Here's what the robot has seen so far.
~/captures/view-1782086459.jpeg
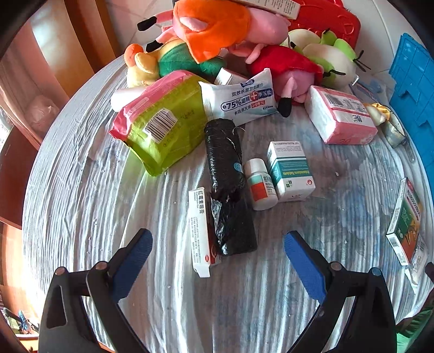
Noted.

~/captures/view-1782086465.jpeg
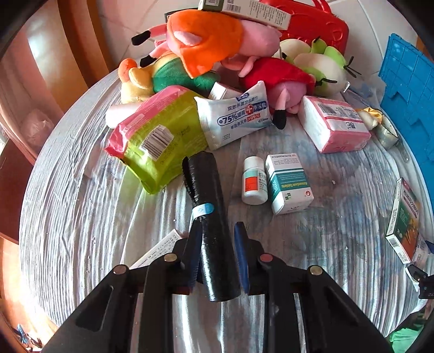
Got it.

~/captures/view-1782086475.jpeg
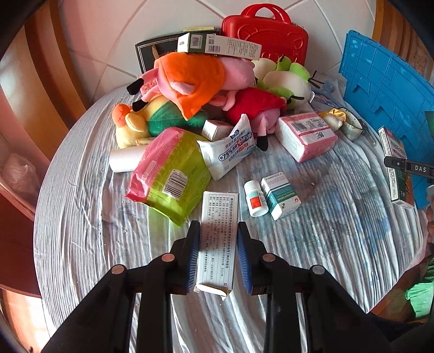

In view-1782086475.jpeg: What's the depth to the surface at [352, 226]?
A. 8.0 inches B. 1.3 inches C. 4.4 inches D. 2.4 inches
A. 8.0 inches

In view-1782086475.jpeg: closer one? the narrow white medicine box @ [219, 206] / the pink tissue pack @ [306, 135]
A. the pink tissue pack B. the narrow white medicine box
B. the narrow white medicine box

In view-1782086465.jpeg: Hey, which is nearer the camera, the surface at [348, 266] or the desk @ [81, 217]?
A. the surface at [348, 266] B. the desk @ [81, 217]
A. the surface at [348, 266]

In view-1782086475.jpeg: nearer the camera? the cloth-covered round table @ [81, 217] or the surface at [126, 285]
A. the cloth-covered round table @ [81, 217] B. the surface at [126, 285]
B. the surface at [126, 285]

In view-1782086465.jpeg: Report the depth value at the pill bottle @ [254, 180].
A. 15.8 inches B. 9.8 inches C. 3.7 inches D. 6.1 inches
D. 6.1 inches

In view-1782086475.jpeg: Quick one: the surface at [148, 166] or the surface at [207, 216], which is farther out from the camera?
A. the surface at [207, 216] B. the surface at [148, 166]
B. the surface at [148, 166]

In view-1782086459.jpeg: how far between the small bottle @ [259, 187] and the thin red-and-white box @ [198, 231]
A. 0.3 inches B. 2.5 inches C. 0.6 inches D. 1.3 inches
B. 2.5 inches

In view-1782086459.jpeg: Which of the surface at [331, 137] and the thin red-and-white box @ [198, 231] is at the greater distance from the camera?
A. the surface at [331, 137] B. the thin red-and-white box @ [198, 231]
A. the surface at [331, 137]

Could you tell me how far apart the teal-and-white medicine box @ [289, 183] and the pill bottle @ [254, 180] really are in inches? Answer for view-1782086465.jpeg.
1.3 inches

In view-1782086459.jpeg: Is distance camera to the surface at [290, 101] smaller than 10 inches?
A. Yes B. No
A. Yes

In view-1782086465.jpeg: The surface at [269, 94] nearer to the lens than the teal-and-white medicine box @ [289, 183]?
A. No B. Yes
A. No

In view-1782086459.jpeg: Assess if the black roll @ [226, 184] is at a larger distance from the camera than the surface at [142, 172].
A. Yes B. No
B. No

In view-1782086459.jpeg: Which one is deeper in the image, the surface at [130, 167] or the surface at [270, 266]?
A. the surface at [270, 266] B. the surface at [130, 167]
B. the surface at [130, 167]

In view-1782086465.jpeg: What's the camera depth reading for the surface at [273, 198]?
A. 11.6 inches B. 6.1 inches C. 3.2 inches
B. 6.1 inches

